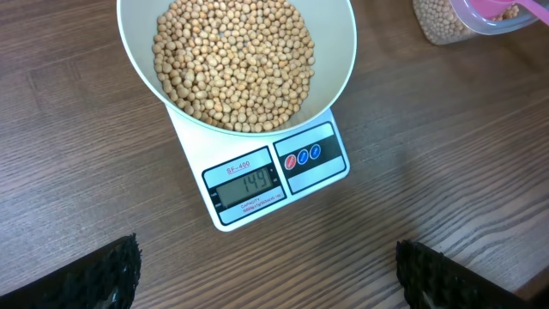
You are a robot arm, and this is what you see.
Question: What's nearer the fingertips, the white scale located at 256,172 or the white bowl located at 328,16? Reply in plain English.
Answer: In the comparison of the white scale located at 256,172 and the white bowl, the gripper's nearest is the white scale.

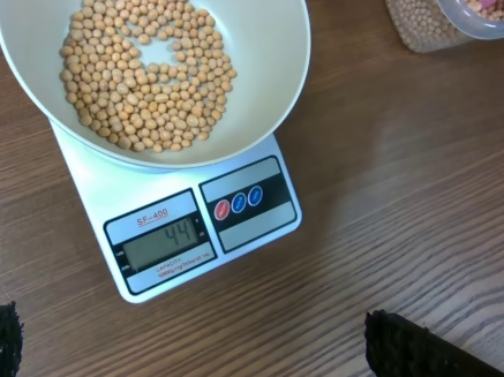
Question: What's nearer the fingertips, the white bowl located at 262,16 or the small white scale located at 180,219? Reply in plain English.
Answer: In the comparison of the white bowl and the small white scale, the gripper's nearest is the small white scale.

